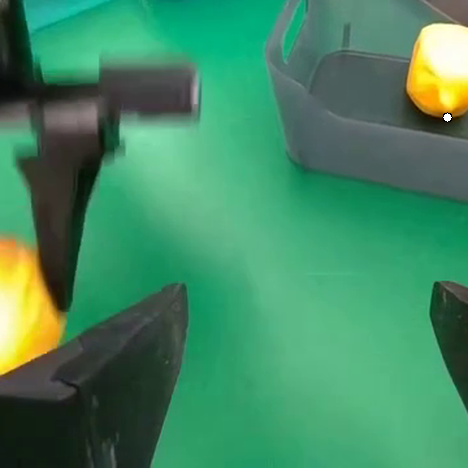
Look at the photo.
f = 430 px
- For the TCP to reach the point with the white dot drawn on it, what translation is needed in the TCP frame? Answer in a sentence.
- The end effector reaches the point with the white dot drawn on it with its fingertips after moving 118 mm to the right, 28 mm up and 215 mm forward.
